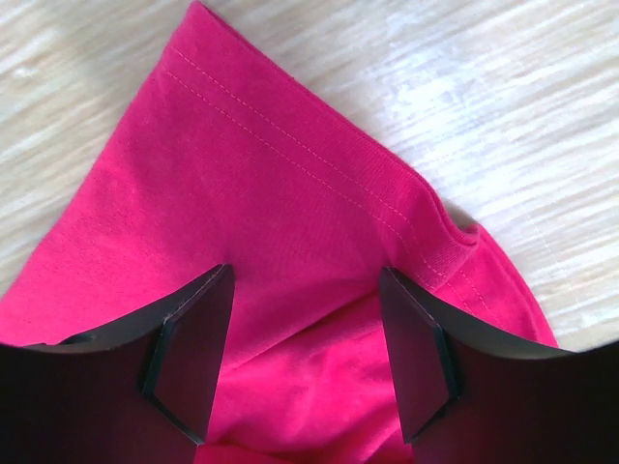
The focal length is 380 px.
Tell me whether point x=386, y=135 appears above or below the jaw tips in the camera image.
above

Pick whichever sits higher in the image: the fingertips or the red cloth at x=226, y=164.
the red cloth at x=226, y=164

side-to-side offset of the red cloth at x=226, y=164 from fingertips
2.8 centimetres left

